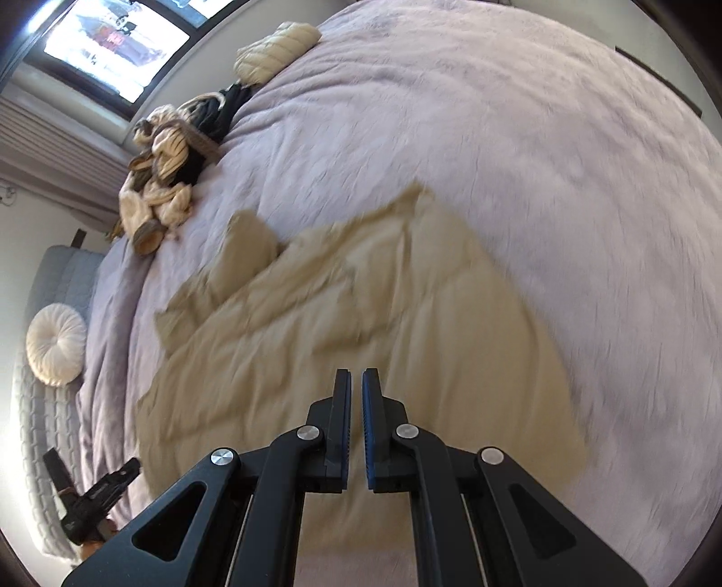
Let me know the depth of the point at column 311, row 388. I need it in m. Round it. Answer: 0.15 meters
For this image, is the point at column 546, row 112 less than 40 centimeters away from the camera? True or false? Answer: true
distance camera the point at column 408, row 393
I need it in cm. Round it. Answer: 13 centimeters
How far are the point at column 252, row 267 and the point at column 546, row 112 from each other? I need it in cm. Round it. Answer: 36 centimeters
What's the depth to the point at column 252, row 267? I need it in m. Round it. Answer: 0.27 meters
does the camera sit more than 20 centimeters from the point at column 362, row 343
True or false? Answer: false
